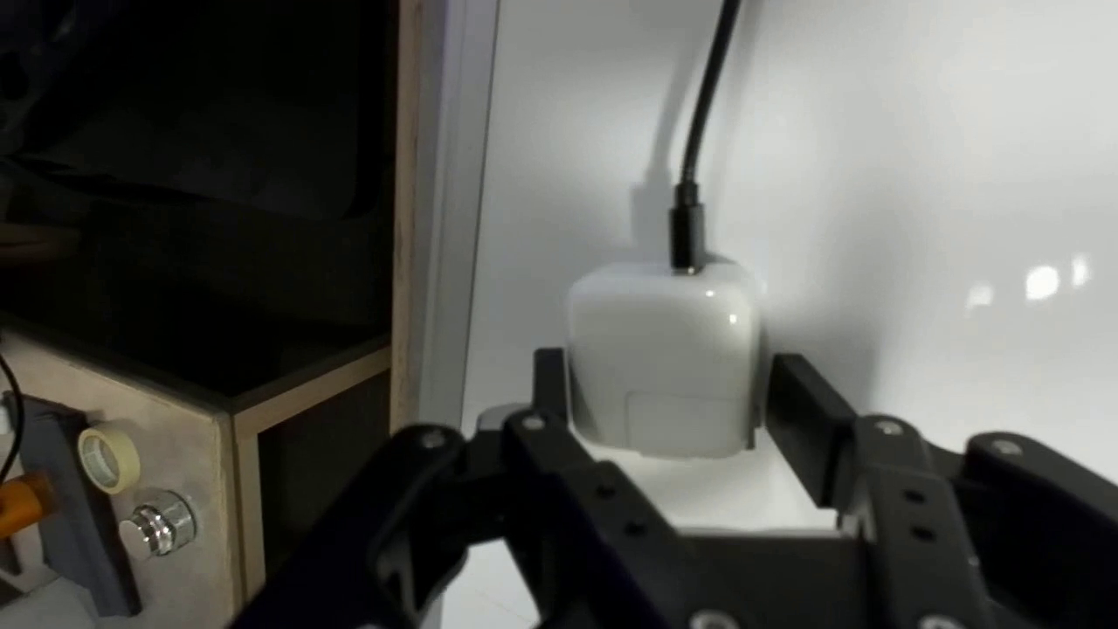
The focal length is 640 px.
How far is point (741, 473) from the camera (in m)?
0.191
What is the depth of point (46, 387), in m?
0.998
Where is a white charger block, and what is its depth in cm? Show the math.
Location: (661, 326)
Opposite edges: (664, 266), (664, 456)
Size in pixels = 456 − 266 = 190 px
Physical size ≈ 4.8 cm
Depth = focal length × physical size / size in pixels = 640 × 4.8 / 190 = 16.2 cm
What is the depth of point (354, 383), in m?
1.092
